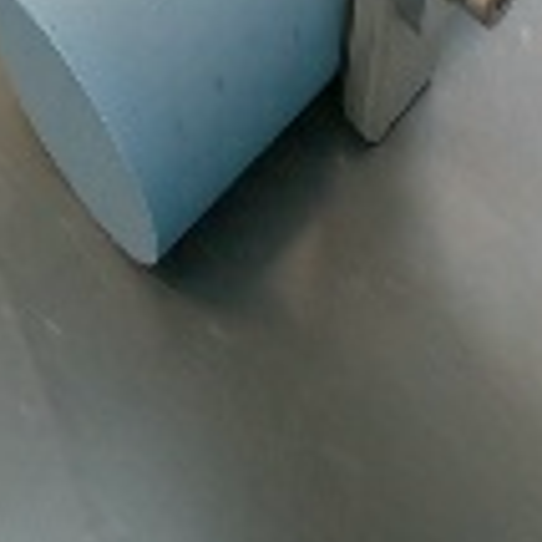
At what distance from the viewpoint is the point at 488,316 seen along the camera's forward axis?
0.126 m

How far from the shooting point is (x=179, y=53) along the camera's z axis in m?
0.114

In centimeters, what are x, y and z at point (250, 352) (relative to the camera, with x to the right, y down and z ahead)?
(-0.3, 0.9, 12.1)

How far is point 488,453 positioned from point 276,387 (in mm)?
31

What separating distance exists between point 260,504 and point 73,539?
26mm

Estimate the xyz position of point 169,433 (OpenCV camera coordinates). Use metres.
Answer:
(-0.015, 0.017, 0.116)

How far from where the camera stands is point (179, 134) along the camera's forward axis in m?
0.113

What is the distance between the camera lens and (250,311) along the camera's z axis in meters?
0.124

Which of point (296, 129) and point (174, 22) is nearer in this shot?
point (174, 22)

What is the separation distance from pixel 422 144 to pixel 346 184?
0.015 metres

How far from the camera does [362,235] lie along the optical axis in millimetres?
130

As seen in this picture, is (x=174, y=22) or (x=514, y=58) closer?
(x=174, y=22)

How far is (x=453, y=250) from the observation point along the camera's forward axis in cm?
13.0

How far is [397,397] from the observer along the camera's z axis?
0.393ft

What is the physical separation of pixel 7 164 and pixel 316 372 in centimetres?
5.8

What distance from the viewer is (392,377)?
12.1 centimetres

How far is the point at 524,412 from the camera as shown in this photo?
0.394 ft

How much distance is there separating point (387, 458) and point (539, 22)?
0.074 m

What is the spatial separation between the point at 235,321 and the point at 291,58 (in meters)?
0.033

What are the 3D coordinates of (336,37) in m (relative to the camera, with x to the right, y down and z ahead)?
(0.011, -0.030, 0.133)

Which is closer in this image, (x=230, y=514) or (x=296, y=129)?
(x=230, y=514)
